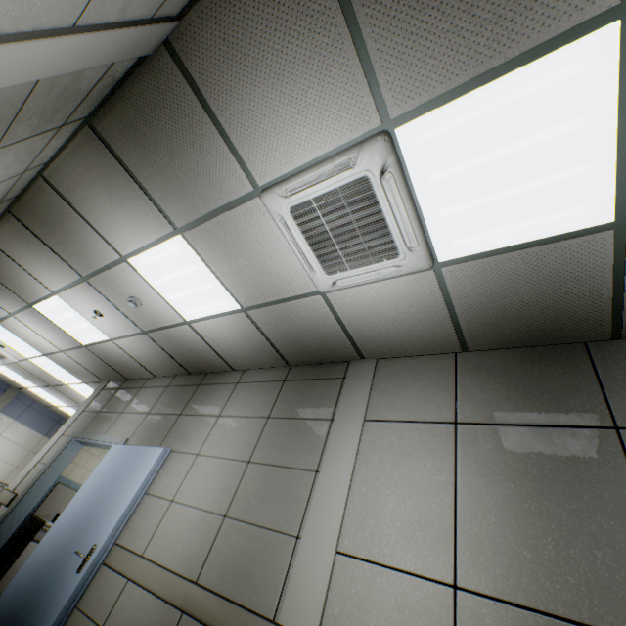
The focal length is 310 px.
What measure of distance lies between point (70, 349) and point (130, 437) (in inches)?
104

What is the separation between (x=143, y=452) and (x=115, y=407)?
85.7 inches

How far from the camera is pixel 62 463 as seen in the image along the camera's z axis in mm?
5148

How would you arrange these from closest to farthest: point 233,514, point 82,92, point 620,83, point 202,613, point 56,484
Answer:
point 620,83, point 82,92, point 202,613, point 233,514, point 56,484

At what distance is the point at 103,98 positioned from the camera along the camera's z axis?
2189 millimetres

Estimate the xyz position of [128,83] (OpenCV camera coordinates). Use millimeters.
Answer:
(-1213, -1509, 2059)

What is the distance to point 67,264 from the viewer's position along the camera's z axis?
3.84 meters

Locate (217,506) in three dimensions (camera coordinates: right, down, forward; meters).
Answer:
(-0.89, 1.81, 2.93)

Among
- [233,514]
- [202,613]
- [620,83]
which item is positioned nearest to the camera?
[620,83]

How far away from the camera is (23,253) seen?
3.98 metres

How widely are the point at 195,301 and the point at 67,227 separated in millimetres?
1514

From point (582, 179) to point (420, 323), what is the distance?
4.68 ft

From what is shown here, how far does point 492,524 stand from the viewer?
1.88 meters

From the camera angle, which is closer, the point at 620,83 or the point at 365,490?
the point at 620,83

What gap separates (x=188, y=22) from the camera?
172 cm

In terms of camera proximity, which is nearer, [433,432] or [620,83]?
[620,83]

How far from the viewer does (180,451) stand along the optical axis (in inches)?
148

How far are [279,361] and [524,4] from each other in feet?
11.4

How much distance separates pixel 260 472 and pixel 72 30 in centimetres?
318

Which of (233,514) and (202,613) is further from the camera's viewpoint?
(233,514)

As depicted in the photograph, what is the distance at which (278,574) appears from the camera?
2244 mm

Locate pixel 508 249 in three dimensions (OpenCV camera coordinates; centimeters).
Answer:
(129, -42, 207)

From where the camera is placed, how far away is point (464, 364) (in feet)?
9.03
